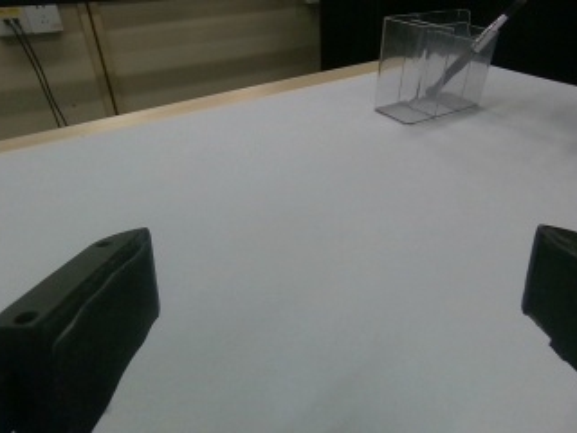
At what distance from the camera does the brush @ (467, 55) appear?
16.2 in
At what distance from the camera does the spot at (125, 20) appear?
52.6 in
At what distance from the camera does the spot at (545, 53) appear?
35.8 in
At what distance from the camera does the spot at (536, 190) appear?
12.4 in
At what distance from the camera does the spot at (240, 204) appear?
11.8 in
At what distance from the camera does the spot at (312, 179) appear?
13.0 in
